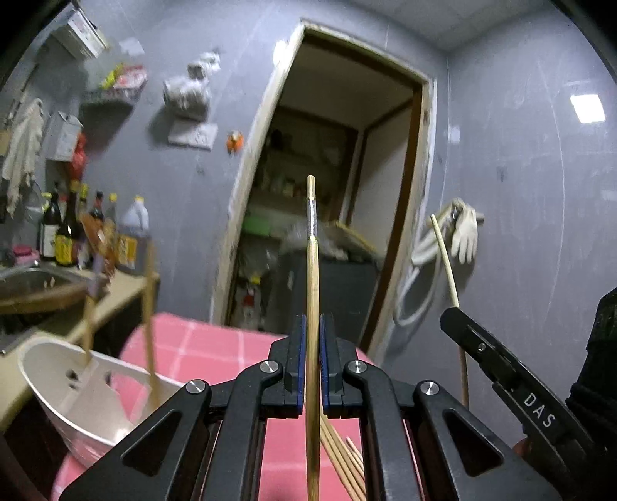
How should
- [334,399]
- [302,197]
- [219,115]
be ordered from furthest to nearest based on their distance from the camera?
[302,197] > [219,115] > [334,399]

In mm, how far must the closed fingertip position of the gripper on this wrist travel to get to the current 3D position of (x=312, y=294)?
16

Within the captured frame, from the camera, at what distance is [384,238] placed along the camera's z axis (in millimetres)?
1428

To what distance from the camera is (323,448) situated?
23.0 centimetres

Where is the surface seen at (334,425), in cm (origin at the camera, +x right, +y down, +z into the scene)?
(3.5, 23.6, 27.7)

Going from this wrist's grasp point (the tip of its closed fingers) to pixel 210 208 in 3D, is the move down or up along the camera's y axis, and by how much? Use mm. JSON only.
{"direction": "up", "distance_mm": 209}

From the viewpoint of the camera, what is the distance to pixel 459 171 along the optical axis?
0.84 m

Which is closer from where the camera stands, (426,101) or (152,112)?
(152,112)

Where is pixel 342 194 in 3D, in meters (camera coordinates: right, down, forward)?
(0.295, -0.602, 2.085)

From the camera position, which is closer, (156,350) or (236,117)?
(156,350)

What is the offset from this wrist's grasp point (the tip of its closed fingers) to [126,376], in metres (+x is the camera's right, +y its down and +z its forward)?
(-0.150, 0.061, 0.002)

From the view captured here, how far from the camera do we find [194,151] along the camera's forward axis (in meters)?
0.68

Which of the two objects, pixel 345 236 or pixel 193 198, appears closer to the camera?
pixel 193 198

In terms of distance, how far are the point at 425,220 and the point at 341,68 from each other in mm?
1268

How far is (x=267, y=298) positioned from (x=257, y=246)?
51.2 cm

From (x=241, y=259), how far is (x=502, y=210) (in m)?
1.90

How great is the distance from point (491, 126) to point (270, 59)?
937mm

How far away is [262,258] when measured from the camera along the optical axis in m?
2.04

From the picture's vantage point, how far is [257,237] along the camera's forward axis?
6.625 ft

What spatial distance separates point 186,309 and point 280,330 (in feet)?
2.38

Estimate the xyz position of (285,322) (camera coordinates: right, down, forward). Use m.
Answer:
(-0.140, 0.356, 1.313)

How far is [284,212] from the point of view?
2.08 m

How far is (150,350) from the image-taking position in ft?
0.44

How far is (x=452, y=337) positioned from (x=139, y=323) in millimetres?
960

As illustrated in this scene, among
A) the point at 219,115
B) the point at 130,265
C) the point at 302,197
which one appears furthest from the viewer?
the point at 302,197

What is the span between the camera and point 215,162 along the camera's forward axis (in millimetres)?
709

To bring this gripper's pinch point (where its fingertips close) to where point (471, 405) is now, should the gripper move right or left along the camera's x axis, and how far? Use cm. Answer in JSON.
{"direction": "right", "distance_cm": 55.9}
